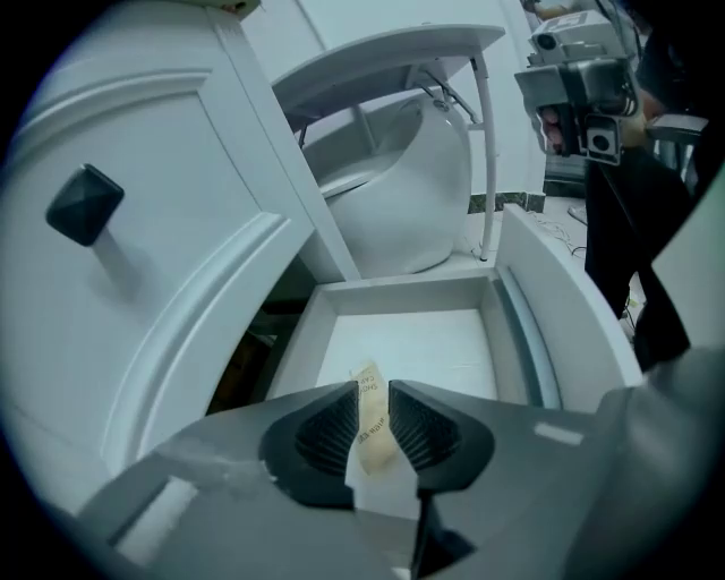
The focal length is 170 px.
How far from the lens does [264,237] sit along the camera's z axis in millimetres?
117

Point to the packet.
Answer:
(370, 421)

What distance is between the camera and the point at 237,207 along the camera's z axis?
0.096 metres

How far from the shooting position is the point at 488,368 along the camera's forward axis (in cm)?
14.7

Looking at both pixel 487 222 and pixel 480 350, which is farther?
pixel 487 222

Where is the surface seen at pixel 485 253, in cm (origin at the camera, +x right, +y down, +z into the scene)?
(47.3, -14.8, 58.6)

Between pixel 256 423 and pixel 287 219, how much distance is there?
0.492ft

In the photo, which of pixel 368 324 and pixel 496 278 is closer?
pixel 496 278

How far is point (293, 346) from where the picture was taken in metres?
0.184

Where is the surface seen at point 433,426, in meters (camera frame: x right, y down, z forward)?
(0.030, 0.061, 0.062)

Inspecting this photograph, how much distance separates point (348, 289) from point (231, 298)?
14.6cm

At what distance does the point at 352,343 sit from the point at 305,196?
0.188 m

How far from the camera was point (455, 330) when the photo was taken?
0.614 ft

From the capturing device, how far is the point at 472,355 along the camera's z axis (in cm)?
16.2

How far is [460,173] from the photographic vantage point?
0.441m

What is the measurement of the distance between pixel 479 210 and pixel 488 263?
402 mm

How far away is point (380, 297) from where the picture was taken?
0.720 ft

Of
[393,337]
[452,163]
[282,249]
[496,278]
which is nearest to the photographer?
[282,249]
